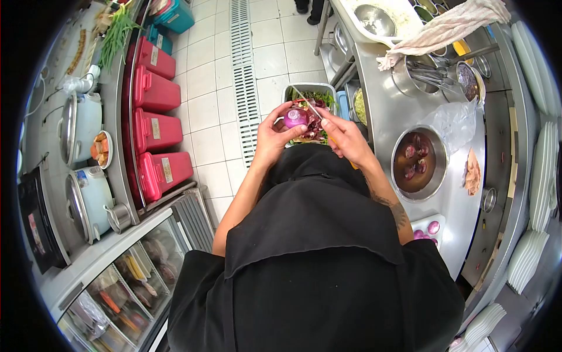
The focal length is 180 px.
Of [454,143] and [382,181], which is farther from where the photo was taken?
[454,143]

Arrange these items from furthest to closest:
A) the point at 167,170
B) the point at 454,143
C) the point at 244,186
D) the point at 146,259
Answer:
the point at 167,170, the point at 146,259, the point at 454,143, the point at 244,186

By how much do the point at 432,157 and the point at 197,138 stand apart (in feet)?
5.36

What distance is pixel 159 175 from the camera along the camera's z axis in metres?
0.90

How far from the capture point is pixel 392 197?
1.149 ft

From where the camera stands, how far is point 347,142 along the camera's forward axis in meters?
0.32

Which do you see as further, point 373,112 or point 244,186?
point 373,112

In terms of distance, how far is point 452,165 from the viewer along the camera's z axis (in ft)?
1.79

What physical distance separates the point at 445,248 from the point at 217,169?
66.45 inches

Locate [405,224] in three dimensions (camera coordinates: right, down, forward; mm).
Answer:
(250, 100, 347)

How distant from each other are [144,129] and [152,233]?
688 mm

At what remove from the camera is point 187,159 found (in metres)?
1.37

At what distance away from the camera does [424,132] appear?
435 millimetres

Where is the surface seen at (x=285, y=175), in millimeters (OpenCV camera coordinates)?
(-26, -12, 463)

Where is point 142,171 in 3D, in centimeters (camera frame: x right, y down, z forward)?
(-97.6, -5.7, 84.8)

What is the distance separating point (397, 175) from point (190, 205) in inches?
51.90

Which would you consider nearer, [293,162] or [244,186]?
[244,186]

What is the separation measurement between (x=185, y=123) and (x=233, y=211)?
4.666ft

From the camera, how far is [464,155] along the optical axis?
1.725 feet

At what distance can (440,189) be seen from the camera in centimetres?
57.1

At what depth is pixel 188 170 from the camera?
4.458 ft

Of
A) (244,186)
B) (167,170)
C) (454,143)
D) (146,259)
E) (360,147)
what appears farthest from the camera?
(167,170)

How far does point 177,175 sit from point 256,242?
127.0 cm
